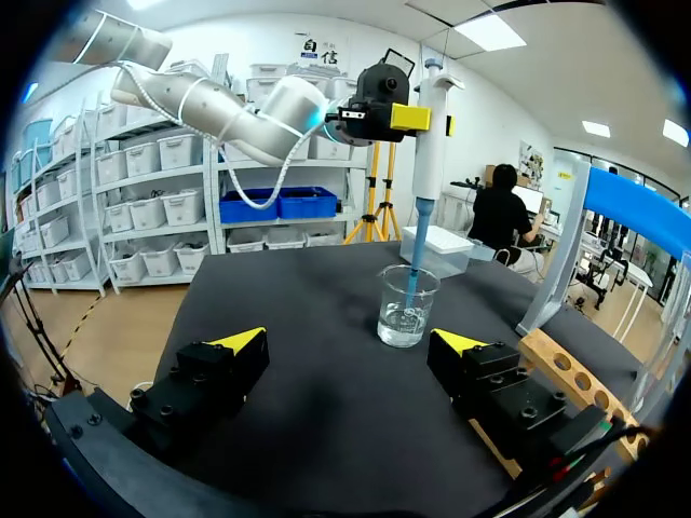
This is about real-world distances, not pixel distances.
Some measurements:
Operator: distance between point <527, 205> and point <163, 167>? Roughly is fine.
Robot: 300 cm
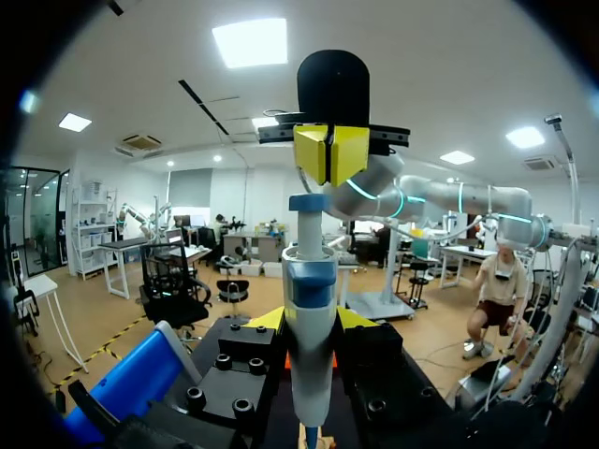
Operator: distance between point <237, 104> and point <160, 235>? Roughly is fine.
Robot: 210 cm
